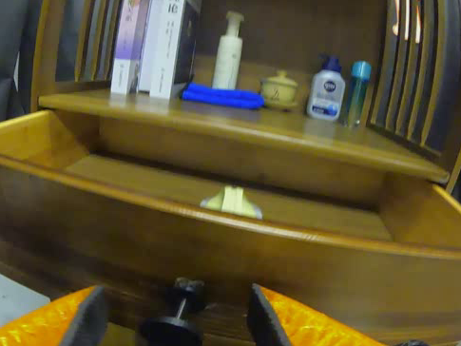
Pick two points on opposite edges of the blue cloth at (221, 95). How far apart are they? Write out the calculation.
Real span ≈ 13.4 cm
Opposite edges: (182, 90), (263, 102)
Apparent span = √((263 − 182)² + (102 − 90)²) = 82 px
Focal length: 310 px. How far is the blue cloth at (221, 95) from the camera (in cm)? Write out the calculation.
Depth = focal length × real span ÷ apparent span = 310 × 13.4 ÷ 82 = 50.7 cm
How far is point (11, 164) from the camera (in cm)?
17.6
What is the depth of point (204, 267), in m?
0.156
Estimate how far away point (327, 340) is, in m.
0.090
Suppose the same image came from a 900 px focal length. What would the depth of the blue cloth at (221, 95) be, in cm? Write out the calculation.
Depth = focal length × real span ÷ apparent span = 900 × 13.4 ÷ 82 = 147.1 cm
